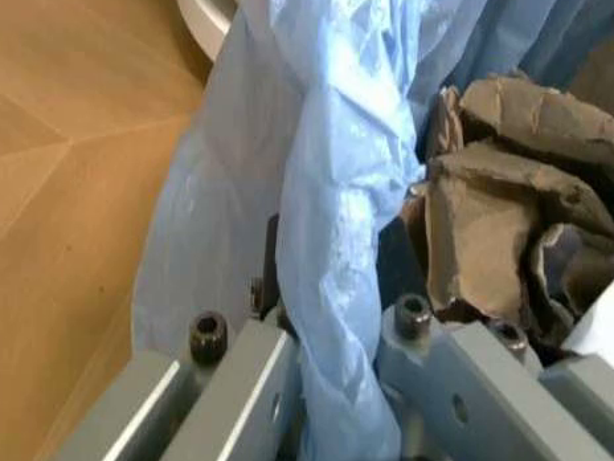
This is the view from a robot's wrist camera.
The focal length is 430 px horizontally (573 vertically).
Pixel (90, 5) is at a depth of 57.5 cm.
The z-distance from the camera to pixel (19, 85) is 50.7 cm.
The camera sees pixel (31, 110) at a depth of 49.9 cm.
The Euclidean distance from pixel (84, 289) to pixel (90, 5) measures 32.0 cm.
Along the camera's viewing axis, pixel (39, 237) is 44.8 cm out.
The scene depth at pixel (119, 19) is 57.7 cm.
